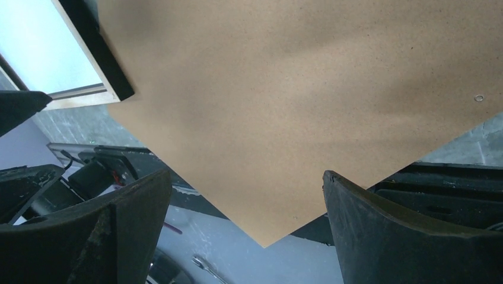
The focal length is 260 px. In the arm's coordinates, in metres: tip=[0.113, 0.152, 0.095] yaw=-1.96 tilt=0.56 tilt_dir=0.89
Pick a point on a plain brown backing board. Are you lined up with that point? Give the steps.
Plain brown backing board: at (294, 88)
Where the gripper would land: (301, 107)
Gap right in the picture ≈ -0.007 m
Gap up in the picture ≈ 0.014 m
Picture right, in the arm's axes = (cos(yaw), sin(yaw)) = (cos(-1.96), sin(-1.96)) = (-0.379, -0.925)
Picture up, in the arm's axes = (-sin(yaw), cos(yaw)) = (0.925, -0.379)
Move = gap right * picture right + gap up * picture up = -0.007 * (-0.379, -0.925) + 0.014 * (0.925, -0.379) = (0.016, 0.001) m
New position = tip + move = (0.113, 0.152) + (0.016, 0.001) = (0.129, 0.153) m
Length of the move = sqrt(0.016^2 + 0.001^2) = 0.016 m
Lined up (within 0.02 m)? 0.016 < 0.02, so yes
